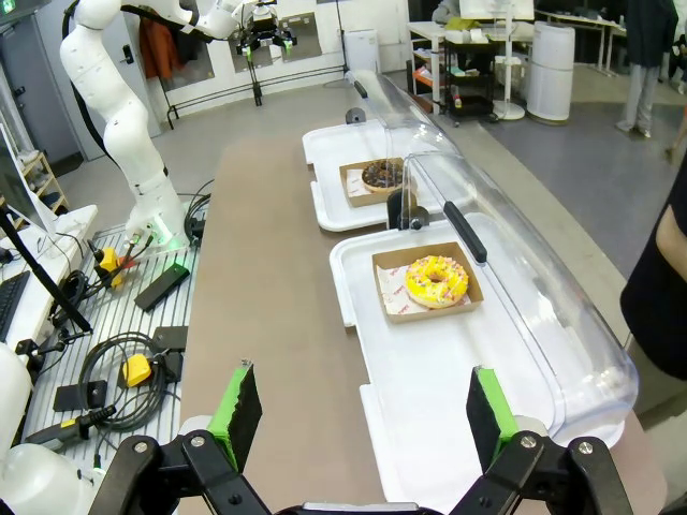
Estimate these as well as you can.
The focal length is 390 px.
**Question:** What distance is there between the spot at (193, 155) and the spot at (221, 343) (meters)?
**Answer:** 3.06 m.

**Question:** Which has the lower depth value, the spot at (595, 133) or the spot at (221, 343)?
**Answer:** The spot at (221, 343).

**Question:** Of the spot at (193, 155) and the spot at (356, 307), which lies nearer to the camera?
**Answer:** The spot at (356, 307).

